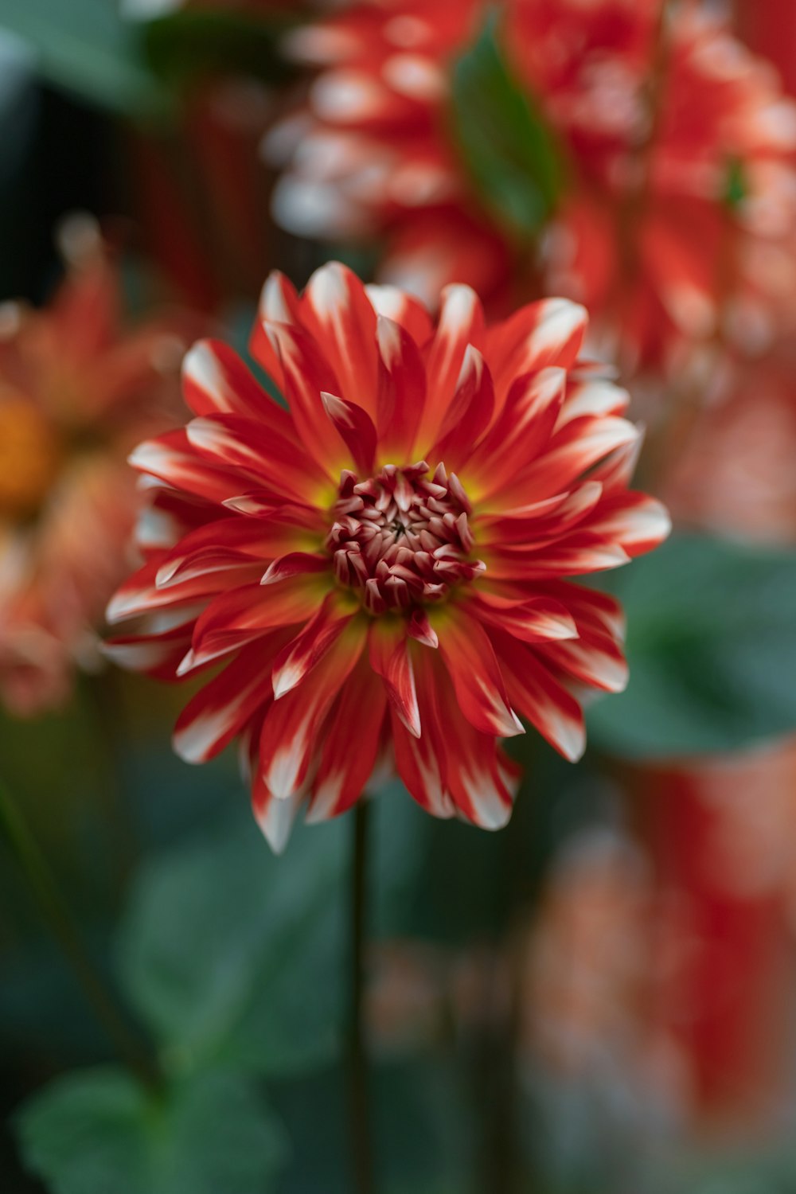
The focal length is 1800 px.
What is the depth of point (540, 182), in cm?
40.4
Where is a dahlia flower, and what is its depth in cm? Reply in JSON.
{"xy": [384, 546], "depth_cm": 29.7}
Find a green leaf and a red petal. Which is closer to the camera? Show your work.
Green leaf: pixel (239, 950), depth: about 43.1 cm
Red petal: pixel (306, 716), depth: about 29.1 cm
Comparison: 29.1 < 43.1
Closer to the camera: red petal
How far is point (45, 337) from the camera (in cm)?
43.2
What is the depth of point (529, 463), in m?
0.305
